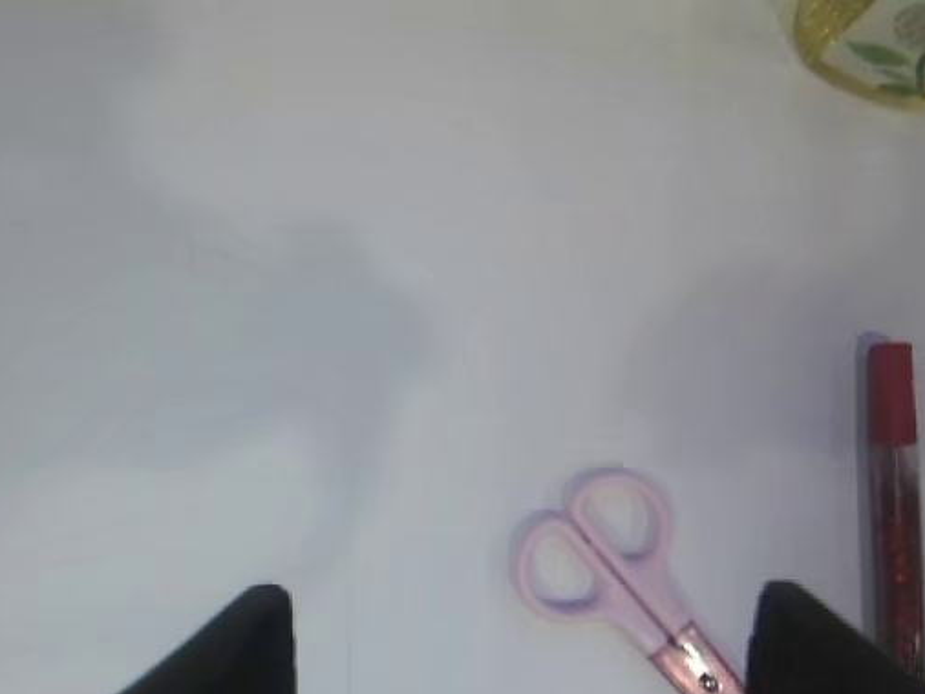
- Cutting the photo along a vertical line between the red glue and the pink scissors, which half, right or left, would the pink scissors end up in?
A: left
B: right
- A
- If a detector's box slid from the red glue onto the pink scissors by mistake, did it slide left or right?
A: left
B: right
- A
